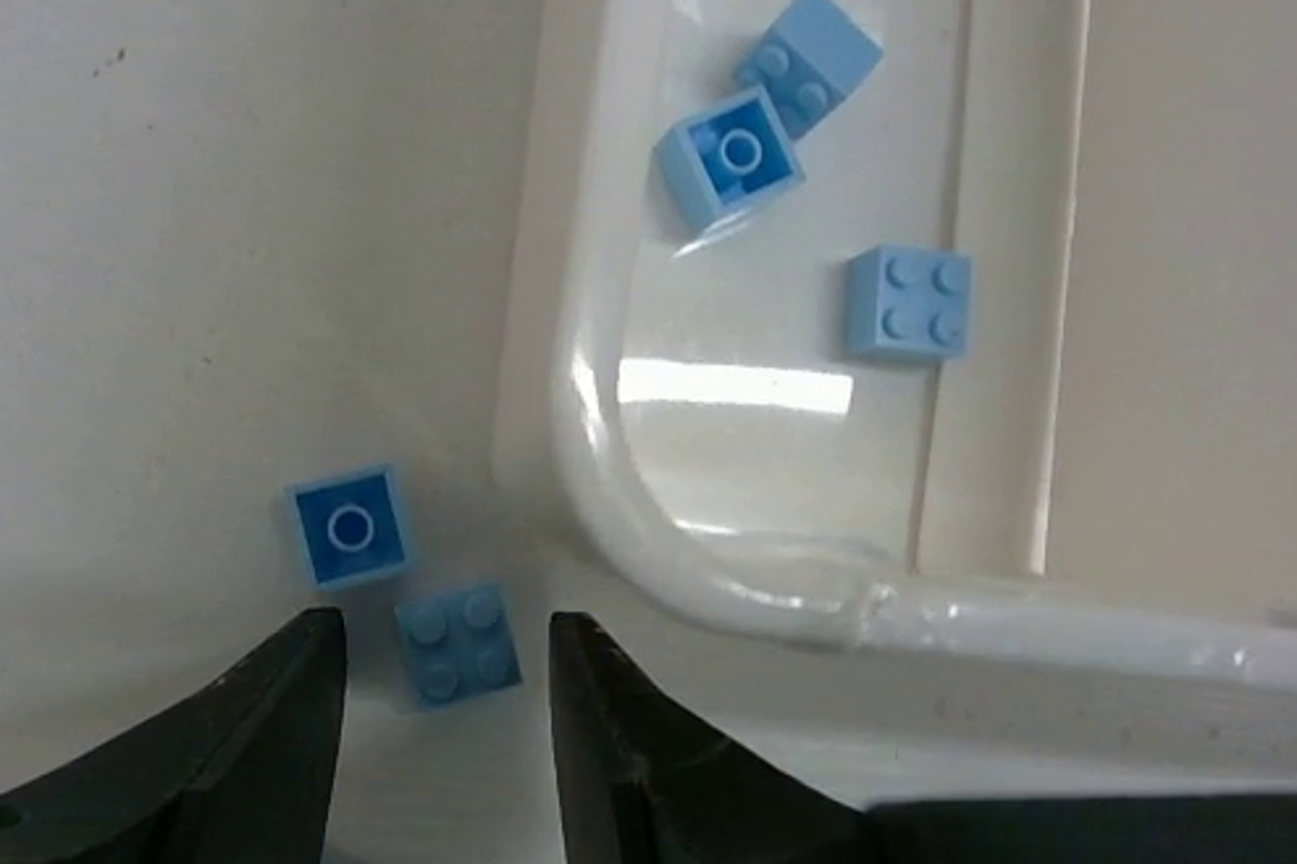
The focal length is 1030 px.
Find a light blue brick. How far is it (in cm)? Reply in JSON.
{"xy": [723, 158], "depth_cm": 15.4}
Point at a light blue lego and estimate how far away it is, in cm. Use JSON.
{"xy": [812, 59], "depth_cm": 15.1}
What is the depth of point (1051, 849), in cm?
3.3
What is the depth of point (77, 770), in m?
0.087
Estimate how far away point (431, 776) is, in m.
0.156
